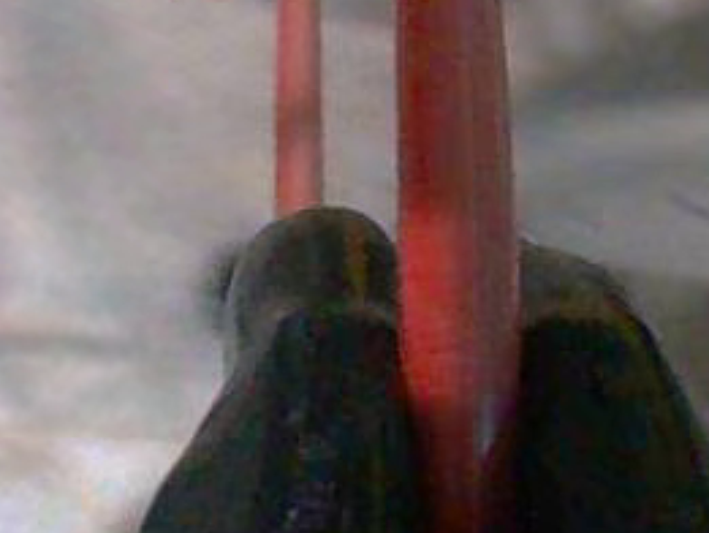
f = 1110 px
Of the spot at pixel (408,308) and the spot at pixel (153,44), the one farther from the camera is the spot at pixel (153,44).
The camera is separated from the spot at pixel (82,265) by 27.6in.
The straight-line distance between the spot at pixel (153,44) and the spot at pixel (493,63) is 27.9in.
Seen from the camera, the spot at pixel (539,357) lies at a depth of 2.8in.
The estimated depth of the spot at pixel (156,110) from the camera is 29.4in.
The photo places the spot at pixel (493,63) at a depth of 3.0in.
